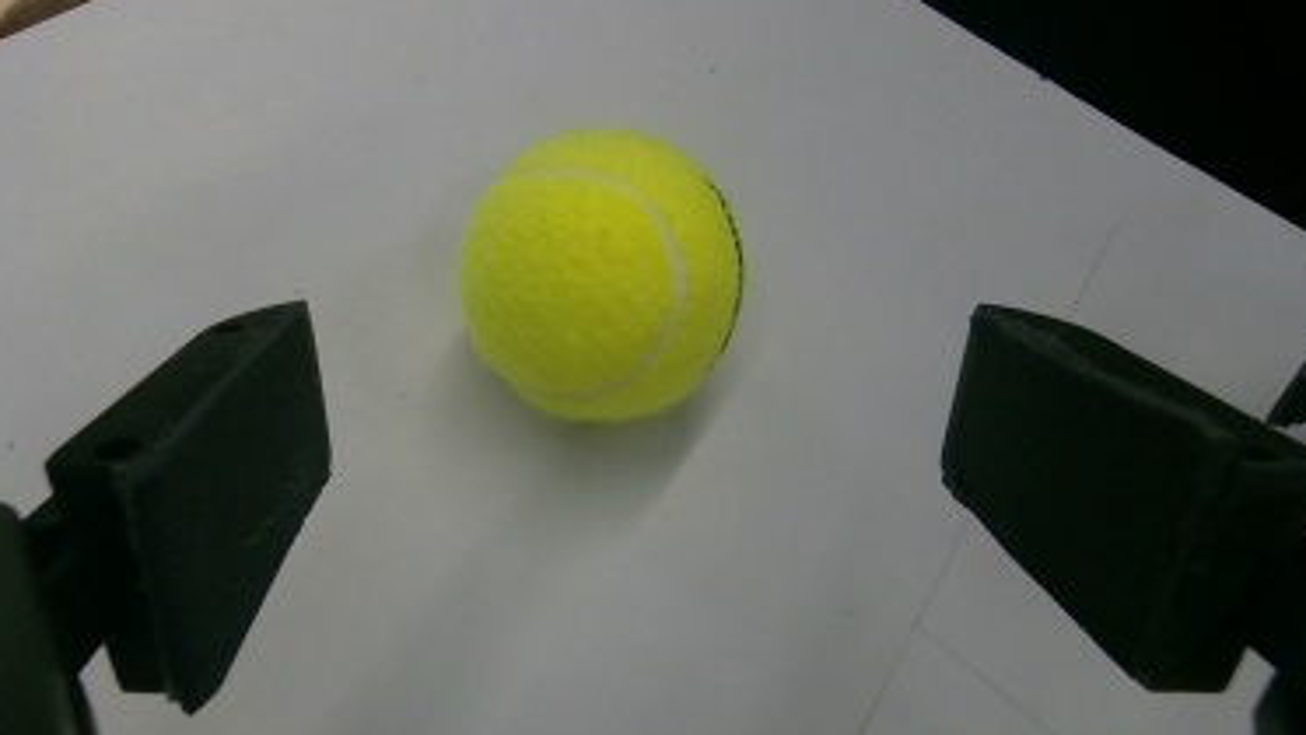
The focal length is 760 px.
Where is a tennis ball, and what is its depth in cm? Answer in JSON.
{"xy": [600, 253], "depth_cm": 14.9}
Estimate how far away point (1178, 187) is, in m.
0.296
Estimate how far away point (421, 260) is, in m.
0.212
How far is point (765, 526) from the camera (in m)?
0.194
